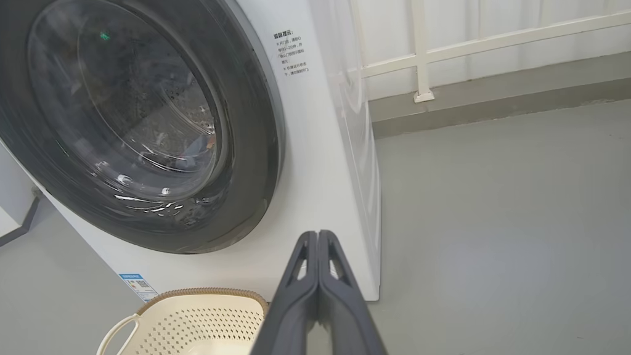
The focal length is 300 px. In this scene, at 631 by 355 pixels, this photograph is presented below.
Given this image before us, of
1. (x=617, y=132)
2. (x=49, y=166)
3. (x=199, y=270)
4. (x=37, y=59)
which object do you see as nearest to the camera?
(x=37, y=59)

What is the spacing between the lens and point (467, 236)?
0.642m

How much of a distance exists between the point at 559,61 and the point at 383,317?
1.148m

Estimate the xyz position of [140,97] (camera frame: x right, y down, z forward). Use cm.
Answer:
(-26.9, -12.4, 45.8)

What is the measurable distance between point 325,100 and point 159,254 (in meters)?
0.452

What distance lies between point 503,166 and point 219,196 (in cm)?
76.5

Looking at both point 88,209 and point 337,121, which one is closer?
point 337,121

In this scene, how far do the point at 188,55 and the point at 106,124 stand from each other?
0.278 m

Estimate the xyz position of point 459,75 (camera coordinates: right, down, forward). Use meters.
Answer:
(0.541, -0.383, 1.149)

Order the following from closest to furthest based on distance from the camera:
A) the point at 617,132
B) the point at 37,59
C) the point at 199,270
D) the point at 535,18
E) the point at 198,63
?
the point at 198,63
the point at 37,59
the point at 199,270
the point at 617,132
the point at 535,18

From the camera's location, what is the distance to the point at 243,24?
0.307 meters

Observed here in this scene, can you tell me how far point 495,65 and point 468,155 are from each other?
0.446m

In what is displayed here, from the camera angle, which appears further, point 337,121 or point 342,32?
point 342,32

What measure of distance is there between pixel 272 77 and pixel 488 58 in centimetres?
107.0

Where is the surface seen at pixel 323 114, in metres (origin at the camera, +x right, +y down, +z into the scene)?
(0.010, -0.075, 0.361)

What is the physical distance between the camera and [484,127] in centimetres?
104.2

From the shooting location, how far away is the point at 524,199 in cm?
69.2

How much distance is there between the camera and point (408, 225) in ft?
2.358

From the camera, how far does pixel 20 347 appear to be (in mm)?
702

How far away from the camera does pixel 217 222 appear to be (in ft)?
1.421

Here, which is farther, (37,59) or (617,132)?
(617,132)

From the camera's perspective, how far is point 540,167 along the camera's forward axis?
776mm

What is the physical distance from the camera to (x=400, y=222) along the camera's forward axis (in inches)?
28.84
